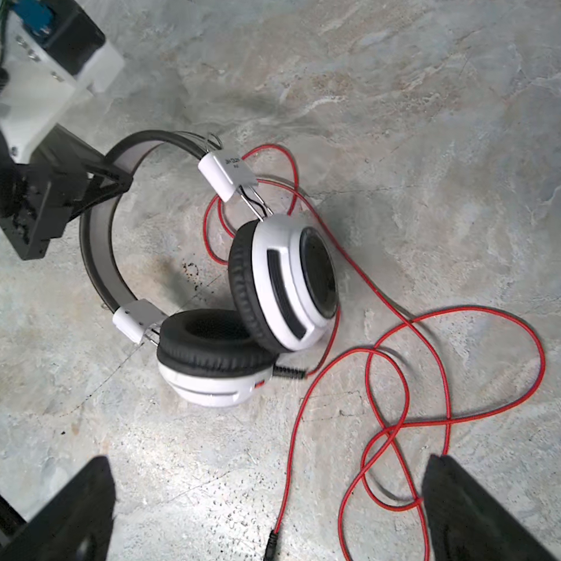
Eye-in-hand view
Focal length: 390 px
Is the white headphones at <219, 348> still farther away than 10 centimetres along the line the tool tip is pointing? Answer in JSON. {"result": true}
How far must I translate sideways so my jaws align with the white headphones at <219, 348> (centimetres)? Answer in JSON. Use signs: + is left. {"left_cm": 3.2}
